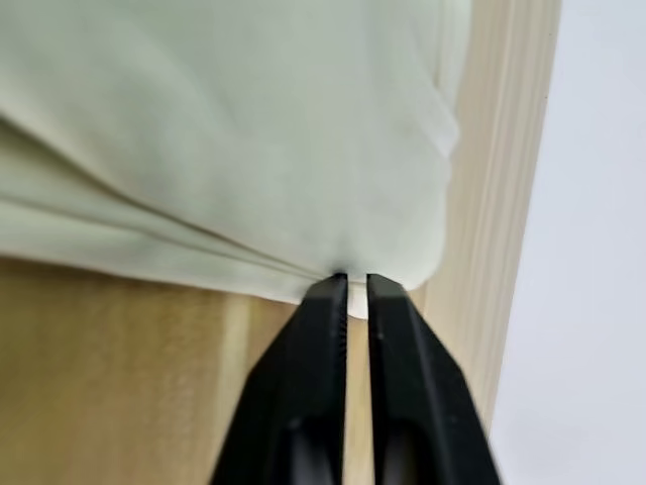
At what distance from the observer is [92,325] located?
65 mm

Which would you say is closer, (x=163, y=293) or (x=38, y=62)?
(x=38, y=62)

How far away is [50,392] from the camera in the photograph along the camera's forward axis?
61 mm

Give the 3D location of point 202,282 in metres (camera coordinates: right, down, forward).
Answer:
(-0.033, 0.006, 0.079)

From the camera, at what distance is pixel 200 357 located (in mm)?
83

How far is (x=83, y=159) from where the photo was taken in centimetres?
6.1

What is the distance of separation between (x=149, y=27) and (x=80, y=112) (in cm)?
2.3

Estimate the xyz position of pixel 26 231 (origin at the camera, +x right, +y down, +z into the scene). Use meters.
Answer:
(-0.056, -0.005, 0.055)

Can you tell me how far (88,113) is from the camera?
6.0cm

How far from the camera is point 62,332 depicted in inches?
2.43

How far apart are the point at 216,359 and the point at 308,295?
0.109 feet

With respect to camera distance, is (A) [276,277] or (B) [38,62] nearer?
(B) [38,62]

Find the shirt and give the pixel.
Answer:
(203, 121)

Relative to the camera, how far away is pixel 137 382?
0.074 m

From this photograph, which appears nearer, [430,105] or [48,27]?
[48,27]

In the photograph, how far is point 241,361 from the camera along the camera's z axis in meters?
0.093

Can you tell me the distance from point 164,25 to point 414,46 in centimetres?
11.2
